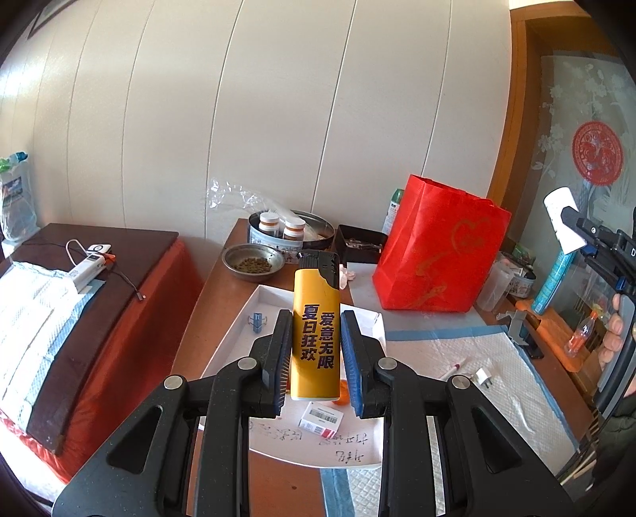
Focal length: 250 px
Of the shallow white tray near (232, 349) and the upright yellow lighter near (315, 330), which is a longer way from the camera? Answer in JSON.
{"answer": "shallow white tray"}
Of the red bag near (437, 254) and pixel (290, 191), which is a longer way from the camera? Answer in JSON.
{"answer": "pixel (290, 191)"}
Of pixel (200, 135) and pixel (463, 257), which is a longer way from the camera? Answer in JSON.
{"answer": "pixel (200, 135)"}
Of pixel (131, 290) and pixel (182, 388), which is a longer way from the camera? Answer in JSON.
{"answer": "pixel (131, 290)"}
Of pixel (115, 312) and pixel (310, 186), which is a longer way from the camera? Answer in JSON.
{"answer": "pixel (310, 186)"}
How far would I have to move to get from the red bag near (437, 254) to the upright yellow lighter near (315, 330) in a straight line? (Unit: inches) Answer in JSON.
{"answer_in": 17.2}
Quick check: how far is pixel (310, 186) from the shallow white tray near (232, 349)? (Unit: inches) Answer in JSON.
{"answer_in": 24.8}
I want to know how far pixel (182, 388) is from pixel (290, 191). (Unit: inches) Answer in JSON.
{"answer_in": 32.5}
